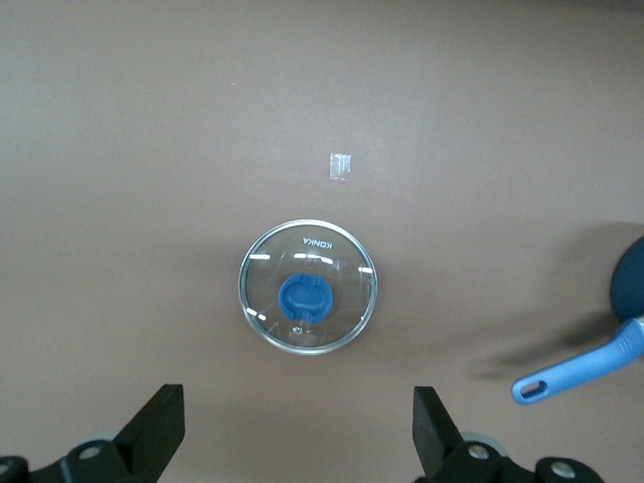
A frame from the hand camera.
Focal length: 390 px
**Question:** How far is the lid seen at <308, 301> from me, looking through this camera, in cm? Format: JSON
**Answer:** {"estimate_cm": 43.8}

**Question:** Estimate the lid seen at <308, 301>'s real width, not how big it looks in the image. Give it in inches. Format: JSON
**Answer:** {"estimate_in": 6.7}

